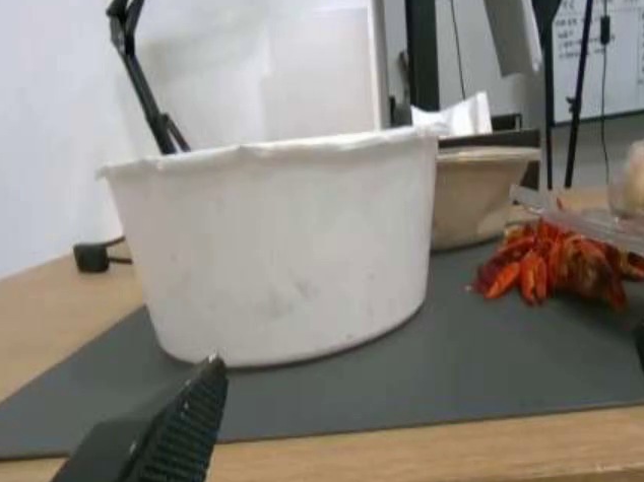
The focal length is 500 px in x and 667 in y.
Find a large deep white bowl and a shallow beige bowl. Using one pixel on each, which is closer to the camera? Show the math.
Large deep white bowl: pixel (284, 247), depth ≈ 25.8 cm
Shallow beige bowl: pixel (477, 196), depth ≈ 47.1 cm
Compare the depths: 25.8 < 47.1
Closer: large deep white bowl
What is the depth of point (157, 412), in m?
0.093
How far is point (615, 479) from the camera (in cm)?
16.0
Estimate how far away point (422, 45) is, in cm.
91.8
